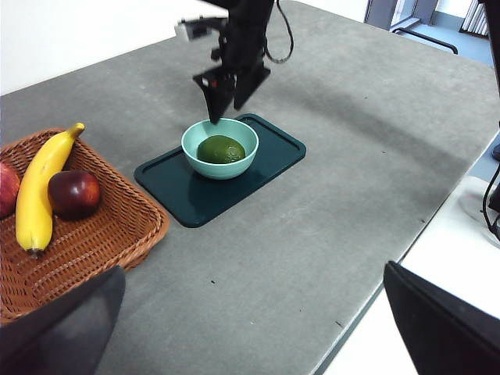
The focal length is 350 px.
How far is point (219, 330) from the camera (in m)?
0.404
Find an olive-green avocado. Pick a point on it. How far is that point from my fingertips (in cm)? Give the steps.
Where the fingertips would meet: at (258, 272), depth: about 12.3 cm
Olive-green avocado: at (219, 149), depth: about 56.0 cm
Ahead = object depth - fingertip depth = 56.0 - 12.3 = 43.7 cm
Right of the fingertips: about -5.7 cm
Down from the fingertips: about -9.0 cm
Straight-line distance = sqrt(ahead^2 + right^2 + down^2) = sqrt(43.7^2 + (-5.7)^2 + (-9.0)^2) = 45.0 cm
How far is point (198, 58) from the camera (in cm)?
88.2
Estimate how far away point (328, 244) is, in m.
0.494
